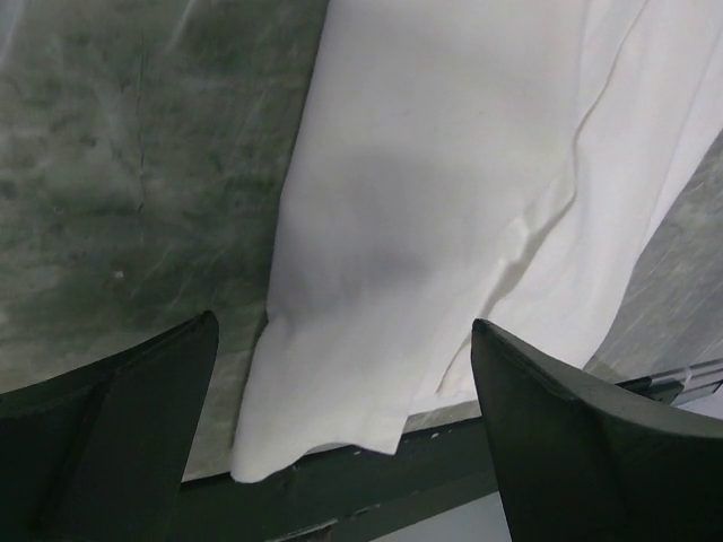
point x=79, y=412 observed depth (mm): 78
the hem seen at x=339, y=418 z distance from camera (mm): 221
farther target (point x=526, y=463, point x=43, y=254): point x=43, y=254
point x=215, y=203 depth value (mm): 140
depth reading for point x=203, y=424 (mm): 193
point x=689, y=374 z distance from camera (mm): 531
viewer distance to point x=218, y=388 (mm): 185
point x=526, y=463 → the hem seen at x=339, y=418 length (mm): 135
